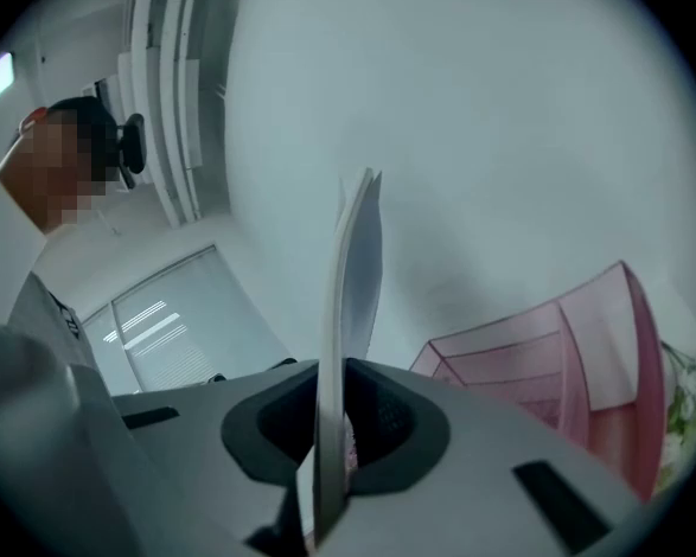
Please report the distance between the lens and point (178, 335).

98.3 centimeters

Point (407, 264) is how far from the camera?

46.9 centimeters

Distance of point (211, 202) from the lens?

138.8 centimeters

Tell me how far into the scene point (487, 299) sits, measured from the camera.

35.3 centimeters

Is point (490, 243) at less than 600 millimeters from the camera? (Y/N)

Y

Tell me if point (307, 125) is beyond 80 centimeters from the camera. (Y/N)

N

